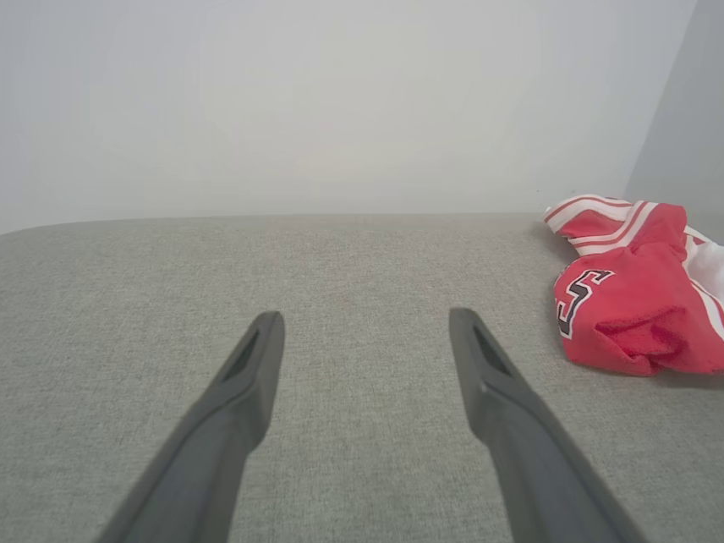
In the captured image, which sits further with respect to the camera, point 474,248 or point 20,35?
point 20,35

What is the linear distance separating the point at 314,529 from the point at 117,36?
2.010ft

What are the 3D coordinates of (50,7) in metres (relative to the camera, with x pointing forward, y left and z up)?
(0.500, 0.378, 0.321)

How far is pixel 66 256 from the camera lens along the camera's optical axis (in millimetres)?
376

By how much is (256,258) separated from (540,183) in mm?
545

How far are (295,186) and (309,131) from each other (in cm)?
8.8

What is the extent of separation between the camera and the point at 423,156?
2.163ft

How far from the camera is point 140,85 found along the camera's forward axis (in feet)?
1.845

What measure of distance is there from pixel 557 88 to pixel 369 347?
57.0 centimetres

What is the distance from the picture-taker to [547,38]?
58.9cm

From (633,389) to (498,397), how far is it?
0.737ft

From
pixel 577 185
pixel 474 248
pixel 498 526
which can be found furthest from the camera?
pixel 577 185

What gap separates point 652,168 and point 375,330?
2.314 ft

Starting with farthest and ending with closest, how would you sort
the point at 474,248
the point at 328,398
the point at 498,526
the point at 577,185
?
the point at 577,185 → the point at 474,248 → the point at 328,398 → the point at 498,526

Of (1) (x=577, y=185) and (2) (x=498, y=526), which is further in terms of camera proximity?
(1) (x=577, y=185)

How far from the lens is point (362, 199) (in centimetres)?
68.4

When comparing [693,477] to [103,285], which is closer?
[693,477]

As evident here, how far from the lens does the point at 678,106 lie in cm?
66.0

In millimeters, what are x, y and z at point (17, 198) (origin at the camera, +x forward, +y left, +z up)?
(618, 514, 109)

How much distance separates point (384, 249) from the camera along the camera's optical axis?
0.377 meters

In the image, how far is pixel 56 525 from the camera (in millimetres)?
177

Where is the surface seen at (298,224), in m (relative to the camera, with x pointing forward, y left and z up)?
(0.440, 0.066, 0.049)

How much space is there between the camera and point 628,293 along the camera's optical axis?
0.820 ft
